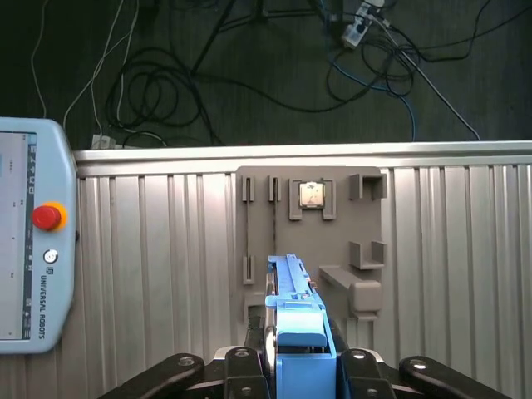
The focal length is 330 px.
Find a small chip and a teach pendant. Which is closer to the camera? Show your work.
Small chip: pixel (312, 194), depth ≈ 45.5 cm
Teach pendant: pixel (34, 241), depth ≈ 41.1 cm
Comparison: 41.1 < 45.5
Answer: teach pendant
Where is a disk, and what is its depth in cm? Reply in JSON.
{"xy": [293, 309], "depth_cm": 12.0}
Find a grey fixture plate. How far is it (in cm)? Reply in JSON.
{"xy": [366, 249], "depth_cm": 46.7}
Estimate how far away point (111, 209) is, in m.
0.45
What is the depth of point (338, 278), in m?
0.40
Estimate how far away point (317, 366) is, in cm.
10.8
